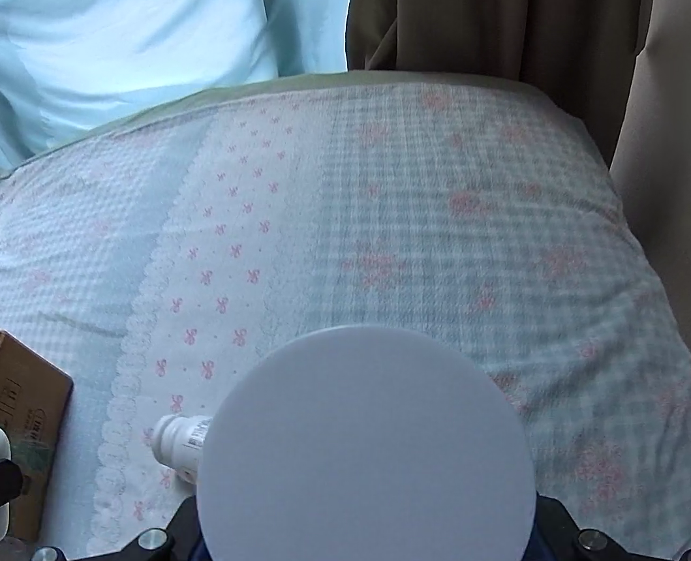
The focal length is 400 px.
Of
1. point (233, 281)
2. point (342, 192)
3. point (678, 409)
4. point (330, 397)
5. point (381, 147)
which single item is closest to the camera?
point (330, 397)

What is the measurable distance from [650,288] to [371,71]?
1.723 ft

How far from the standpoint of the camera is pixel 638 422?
0.23 m

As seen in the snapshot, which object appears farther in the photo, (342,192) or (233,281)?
(342,192)

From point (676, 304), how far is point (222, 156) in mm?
663

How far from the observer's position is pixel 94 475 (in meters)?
0.27

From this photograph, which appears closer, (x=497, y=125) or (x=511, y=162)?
(x=511, y=162)

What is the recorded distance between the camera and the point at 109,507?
24.8 centimetres

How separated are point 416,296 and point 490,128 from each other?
0.926ft

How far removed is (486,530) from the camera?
5.9cm

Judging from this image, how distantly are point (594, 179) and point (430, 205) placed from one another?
0.22m

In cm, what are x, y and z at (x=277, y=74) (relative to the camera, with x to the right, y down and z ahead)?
(-16.5, -50.2, 86.3)

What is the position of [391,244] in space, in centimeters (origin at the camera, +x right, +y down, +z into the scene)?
(4.1, -3.3, 36.0)

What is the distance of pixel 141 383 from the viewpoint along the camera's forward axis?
0.31 m

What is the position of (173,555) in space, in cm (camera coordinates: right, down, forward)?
(-3.8, 5.6, 6.4)

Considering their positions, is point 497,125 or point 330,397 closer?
point 330,397

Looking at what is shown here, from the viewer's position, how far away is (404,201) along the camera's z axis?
394mm

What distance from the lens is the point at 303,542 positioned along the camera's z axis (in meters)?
0.06

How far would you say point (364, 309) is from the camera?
32.1cm

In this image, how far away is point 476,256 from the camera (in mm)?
342

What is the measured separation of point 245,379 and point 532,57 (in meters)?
0.75

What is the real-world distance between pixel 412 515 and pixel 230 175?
0.46m

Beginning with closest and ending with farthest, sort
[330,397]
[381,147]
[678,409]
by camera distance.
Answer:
1. [330,397]
2. [678,409]
3. [381,147]
